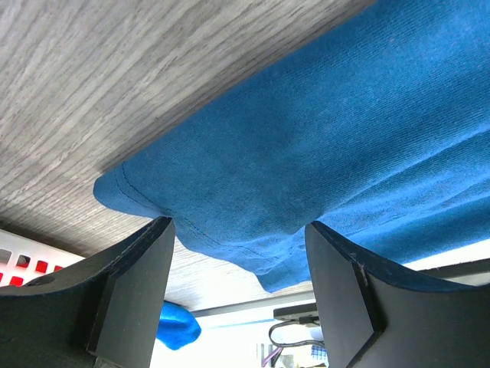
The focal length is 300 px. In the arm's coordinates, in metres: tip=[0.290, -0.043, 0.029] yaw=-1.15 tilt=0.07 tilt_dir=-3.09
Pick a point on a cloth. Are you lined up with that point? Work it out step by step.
Cloth: at (179, 329)
Where the gripper would land: (238, 222)
Gap right in the picture ≈ -0.076 m
Gap up in the picture ≈ -0.280 m
Picture right, in the arm's axes = (cos(yaw), sin(yaw)) = (cos(-1.15), sin(-1.15)) = (0.408, -0.913)
Picture up, in the arm's axes = (-sin(yaw), cos(yaw)) = (0.913, 0.408)
Move = gap right · picture right + gap up · picture up = -0.076 · (0.408, -0.913) + (-0.280) · (0.913, 0.408) = (-0.287, -0.045) m
Target = tip + move = (0.290, -0.043) + (-0.287, -0.045) = (0.003, -0.088) m
Distance to move = √((-0.287)² + (-0.045)²) = 0.291 m
Lined up (within 0.02 m)? 0.291 ≥ 0.02, so no
